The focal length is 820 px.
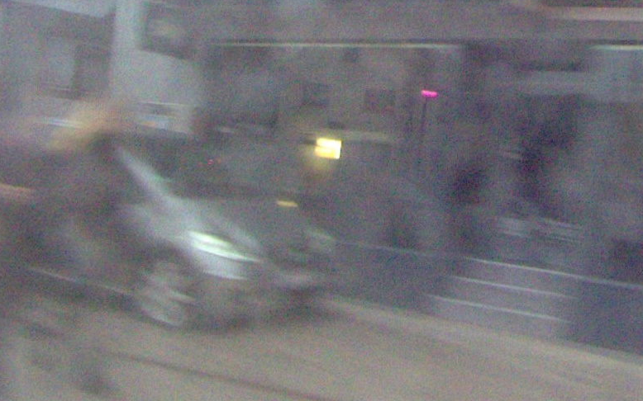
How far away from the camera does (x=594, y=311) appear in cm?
710

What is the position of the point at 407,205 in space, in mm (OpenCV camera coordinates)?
(961, 47, 9089)

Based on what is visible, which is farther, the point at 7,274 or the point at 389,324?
the point at 389,324

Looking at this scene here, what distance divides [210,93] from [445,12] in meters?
3.42

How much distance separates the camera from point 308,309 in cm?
716

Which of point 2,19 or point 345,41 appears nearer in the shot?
point 345,41

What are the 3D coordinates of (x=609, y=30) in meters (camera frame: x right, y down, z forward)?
(2.62, -1.51, 7.13)

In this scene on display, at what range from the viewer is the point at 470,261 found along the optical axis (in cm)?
838

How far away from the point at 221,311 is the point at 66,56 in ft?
59.6

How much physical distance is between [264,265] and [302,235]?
47cm

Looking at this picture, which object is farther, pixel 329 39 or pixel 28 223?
pixel 329 39

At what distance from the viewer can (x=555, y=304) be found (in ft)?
24.9

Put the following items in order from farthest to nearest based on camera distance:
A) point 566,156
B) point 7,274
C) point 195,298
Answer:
point 566,156
point 195,298
point 7,274

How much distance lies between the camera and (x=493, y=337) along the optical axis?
7341 mm

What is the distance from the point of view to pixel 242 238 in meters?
6.90

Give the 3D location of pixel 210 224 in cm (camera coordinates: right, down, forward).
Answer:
(-85, 18, 680)

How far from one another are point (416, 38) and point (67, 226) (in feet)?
15.0

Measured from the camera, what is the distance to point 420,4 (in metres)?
8.45

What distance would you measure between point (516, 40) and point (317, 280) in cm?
299

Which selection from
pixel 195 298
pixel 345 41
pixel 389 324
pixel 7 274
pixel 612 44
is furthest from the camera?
pixel 345 41

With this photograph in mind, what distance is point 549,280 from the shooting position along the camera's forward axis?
7938mm

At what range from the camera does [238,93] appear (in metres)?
10.9

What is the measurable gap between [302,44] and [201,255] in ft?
11.8
